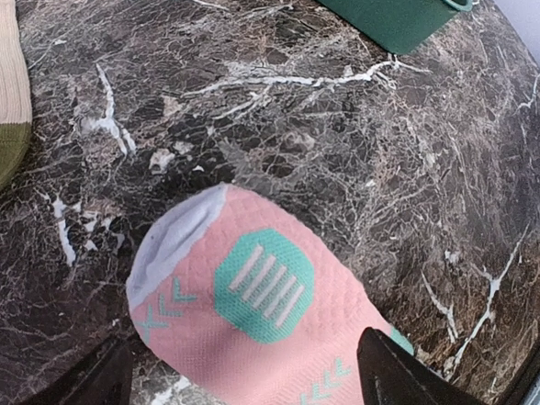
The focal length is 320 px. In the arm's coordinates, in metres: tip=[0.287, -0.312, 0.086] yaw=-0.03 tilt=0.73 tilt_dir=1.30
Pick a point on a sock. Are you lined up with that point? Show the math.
Sock: pixel (241, 298)
Spot straight below the gripper: (225, 330)
Error right in the image ≈ 0.007 m
Error up in the image ≈ 0.014 m
Image right, in the arm's axes = (cos(yaw), sin(yaw)) = (cos(-0.03), sin(-0.03)) = (1.000, -0.030)
Image up, in the arm's axes = (-sin(yaw), cos(yaw)) = (0.030, 1.000)
Move = error right × image right + error up × image up = 0.007 × (1.000, -0.030) + 0.014 × (0.030, 1.000) = (0.007, 0.014) m
Target = tip + move = (0.287, -0.312) + (0.007, 0.014) = (0.294, -0.298) m
Length of the move = √(0.007² + 0.014²) = 0.016 m
Lined up (within 0.02 m)? 0.016 < 0.02, so yes
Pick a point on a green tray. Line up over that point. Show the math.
Green tray: pixel (398, 3)
Spot straight below the gripper: (225, 330)
Error right in the image ≈ 0.126 m
Error up in the image ≈ 0.206 m
Image right, in the arm's axes = (cos(yaw), sin(yaw)) = (cos(-0.03), sin(-0.03)) = (1.000, -0.030)
Image up, in the arm's axes = (-sin(yaw), cos(yaw)) = (0.030, 1.000)
Move = error right × image right + error up × image up = 0.126 × (1.000, -0.030) + 0.206 × (0.030, 1.000) = (0.132, 0.202) m
Target = tip + move = (0.287, -0.312) + (0.132, 0.202) = (0.419, -0.110) m
Length of the move = √(0.132² + 0.202²) = 0.241 m
Lined up already (within 0.02 m)? 0.241 ≥ 0.02, so no
